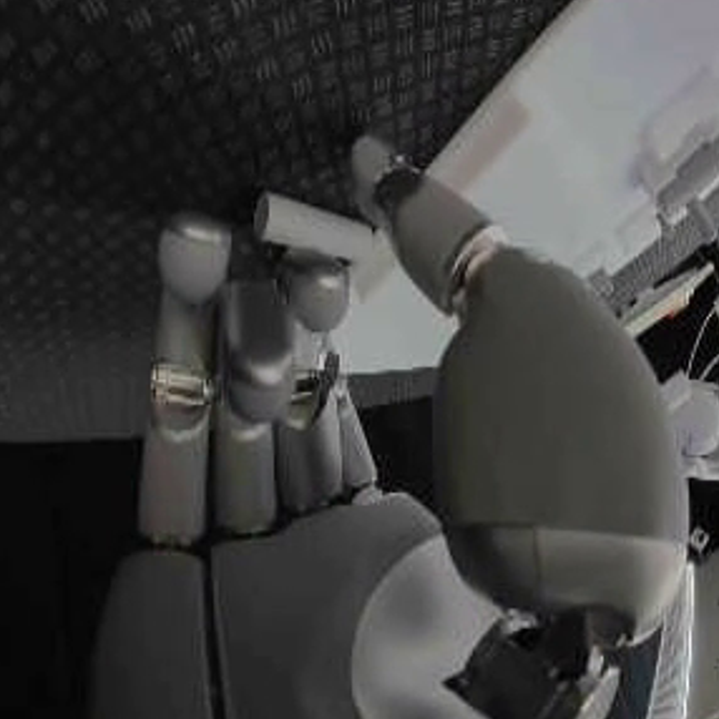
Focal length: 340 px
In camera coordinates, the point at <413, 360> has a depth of 33.2 cm.
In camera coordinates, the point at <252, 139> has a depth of 9.6 cm.
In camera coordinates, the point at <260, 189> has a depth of 11.4 cm.
